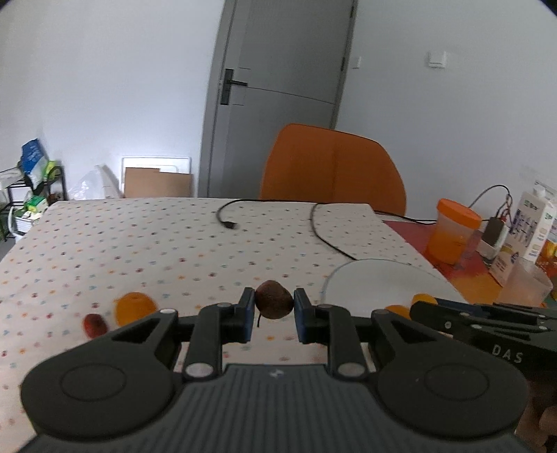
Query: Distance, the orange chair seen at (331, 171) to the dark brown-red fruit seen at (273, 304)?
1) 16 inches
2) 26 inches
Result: 2
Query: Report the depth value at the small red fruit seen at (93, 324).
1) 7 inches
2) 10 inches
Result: 1
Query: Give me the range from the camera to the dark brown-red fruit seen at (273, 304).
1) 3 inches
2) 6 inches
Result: 2
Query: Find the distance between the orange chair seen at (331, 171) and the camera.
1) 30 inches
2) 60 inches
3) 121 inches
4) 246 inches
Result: 1
